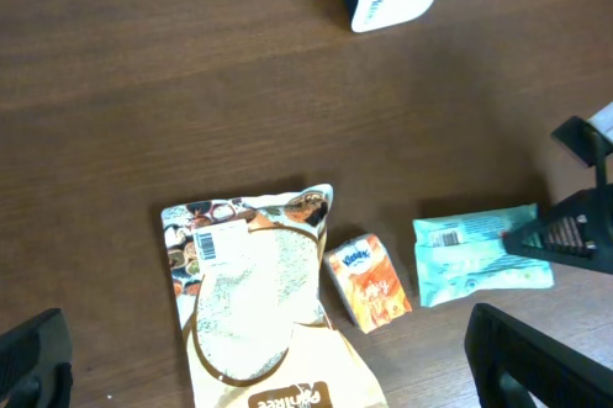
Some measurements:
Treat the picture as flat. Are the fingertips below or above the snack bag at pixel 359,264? Below
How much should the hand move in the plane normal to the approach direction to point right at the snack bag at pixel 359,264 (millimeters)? Right: 78mm, down: 142mm
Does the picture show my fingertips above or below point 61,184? Below
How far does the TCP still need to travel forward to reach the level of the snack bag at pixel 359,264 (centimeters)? 21.4cm
